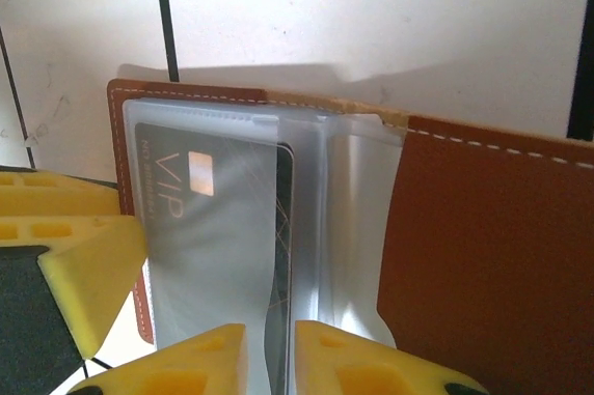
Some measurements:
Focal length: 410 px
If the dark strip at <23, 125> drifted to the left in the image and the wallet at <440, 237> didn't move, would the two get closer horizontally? no
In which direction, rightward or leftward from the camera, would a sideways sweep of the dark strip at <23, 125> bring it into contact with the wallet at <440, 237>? rightward
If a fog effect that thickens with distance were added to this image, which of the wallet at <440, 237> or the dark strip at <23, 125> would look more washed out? the dark strip
